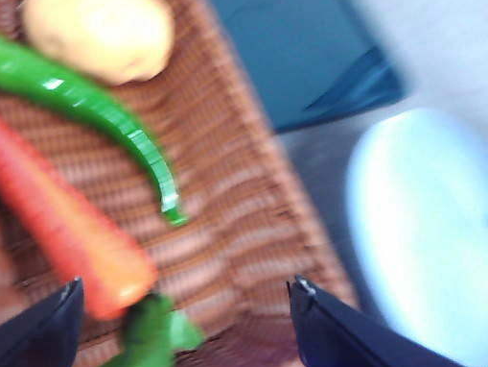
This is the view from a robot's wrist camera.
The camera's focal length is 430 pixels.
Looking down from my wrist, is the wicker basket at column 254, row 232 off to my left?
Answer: No
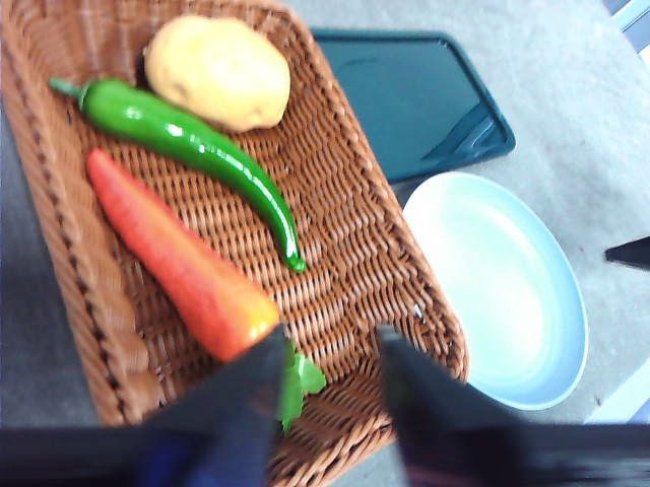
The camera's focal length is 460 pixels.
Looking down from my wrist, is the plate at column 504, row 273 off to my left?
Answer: No
